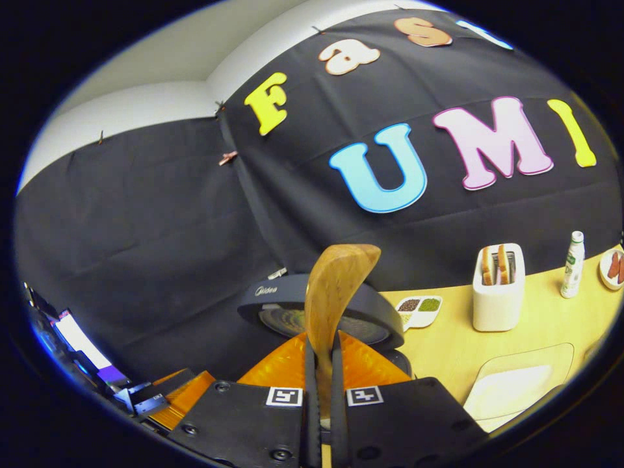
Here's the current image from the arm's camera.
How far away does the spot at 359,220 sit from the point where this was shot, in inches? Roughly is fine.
30 inches

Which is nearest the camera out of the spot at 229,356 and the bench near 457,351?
The bench near 457,351

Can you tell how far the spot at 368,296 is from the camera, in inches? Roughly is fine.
8 inches

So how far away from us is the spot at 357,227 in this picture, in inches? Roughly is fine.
30 inches

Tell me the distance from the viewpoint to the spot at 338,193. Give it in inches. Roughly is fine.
30 inches

